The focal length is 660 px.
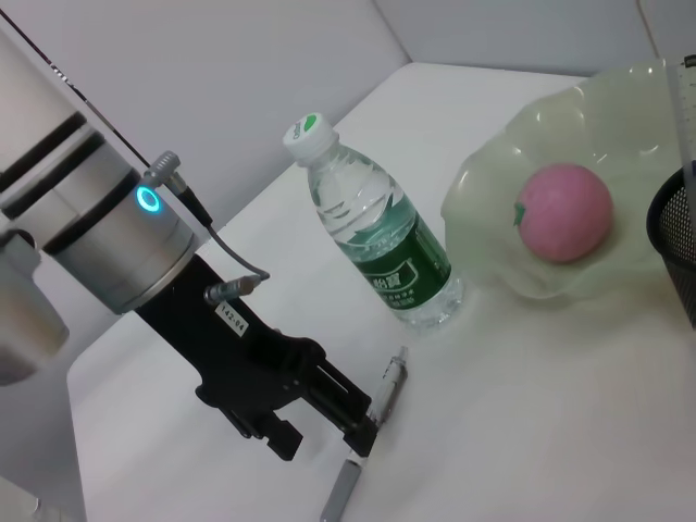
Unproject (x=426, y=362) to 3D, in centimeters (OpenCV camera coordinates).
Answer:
(5.1, 7.2, 47.0)

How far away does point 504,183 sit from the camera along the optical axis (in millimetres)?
512

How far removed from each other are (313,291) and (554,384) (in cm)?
27.9

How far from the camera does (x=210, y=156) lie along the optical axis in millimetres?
862

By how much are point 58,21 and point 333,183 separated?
0.496 metres

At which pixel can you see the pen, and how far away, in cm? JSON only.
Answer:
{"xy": [389, 380], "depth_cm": 46.5}

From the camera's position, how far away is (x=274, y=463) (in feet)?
1.596

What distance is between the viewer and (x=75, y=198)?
0.317m

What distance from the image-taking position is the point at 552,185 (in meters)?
0.433

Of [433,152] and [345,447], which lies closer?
[345,447]

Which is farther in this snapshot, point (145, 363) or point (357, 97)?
point (357, 97)

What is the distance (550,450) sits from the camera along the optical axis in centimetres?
36.7

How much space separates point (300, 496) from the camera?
449mm

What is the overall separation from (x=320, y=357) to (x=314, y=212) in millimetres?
365

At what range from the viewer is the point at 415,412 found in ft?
1.451

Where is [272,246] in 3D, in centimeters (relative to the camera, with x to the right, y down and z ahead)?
(-9.3, -1.8, 73.6)

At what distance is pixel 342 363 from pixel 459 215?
14.9 cm

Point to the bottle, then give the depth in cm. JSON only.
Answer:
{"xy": [381, 244], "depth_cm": 44.2}

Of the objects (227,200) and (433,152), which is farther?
(227,200)
